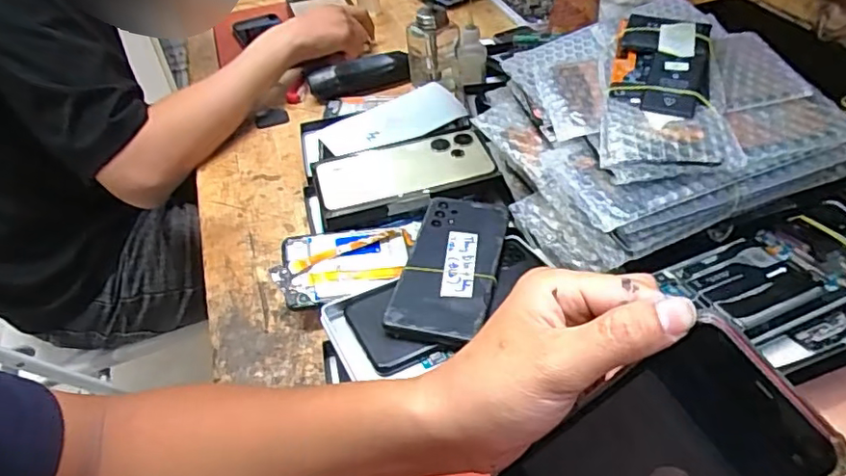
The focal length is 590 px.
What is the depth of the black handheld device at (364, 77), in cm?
76.6
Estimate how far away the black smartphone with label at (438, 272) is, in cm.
47.9
